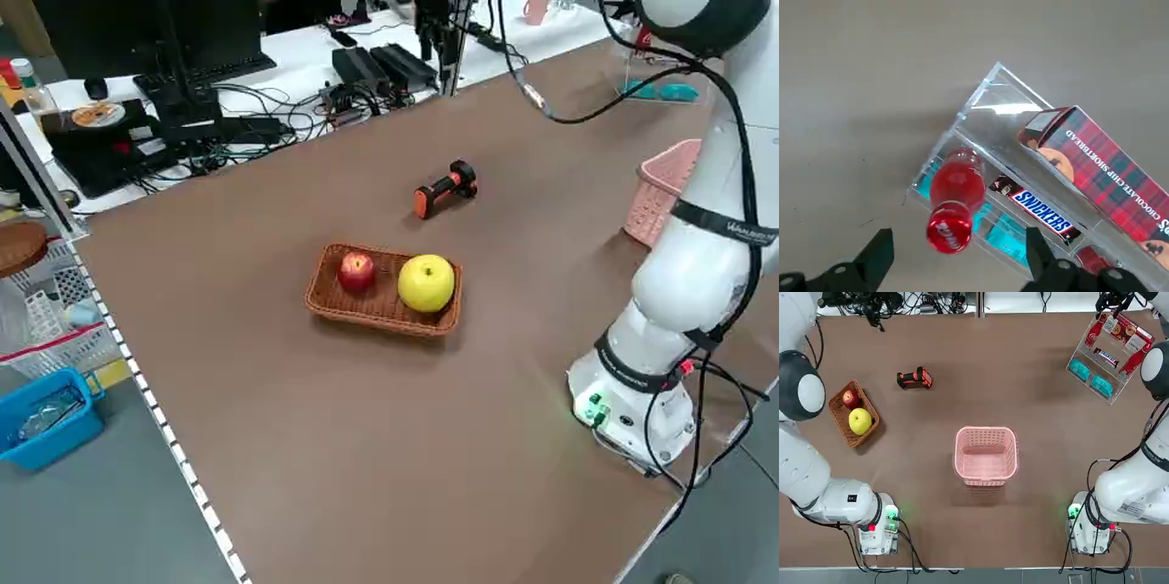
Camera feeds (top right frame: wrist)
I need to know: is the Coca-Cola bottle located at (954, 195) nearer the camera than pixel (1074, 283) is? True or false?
False
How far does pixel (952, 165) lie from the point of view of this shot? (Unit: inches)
9
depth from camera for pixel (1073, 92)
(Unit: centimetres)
38
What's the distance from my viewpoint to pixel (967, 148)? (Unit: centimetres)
27
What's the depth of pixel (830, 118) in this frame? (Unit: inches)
15
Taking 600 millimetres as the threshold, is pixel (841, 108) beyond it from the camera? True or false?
False
